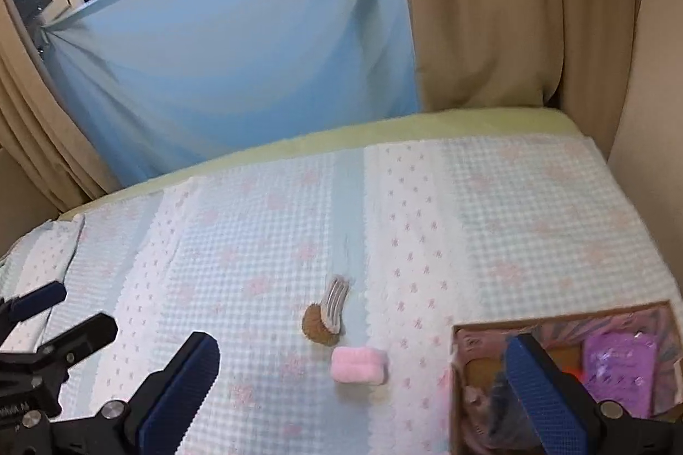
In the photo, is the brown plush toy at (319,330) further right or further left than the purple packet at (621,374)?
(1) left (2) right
1
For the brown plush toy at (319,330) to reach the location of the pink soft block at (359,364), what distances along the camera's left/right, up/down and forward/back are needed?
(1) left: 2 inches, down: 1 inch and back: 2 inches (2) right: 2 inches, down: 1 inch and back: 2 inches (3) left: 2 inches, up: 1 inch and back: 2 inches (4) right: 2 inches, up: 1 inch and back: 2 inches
2
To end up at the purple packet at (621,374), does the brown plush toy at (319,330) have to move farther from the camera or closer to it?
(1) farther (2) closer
2
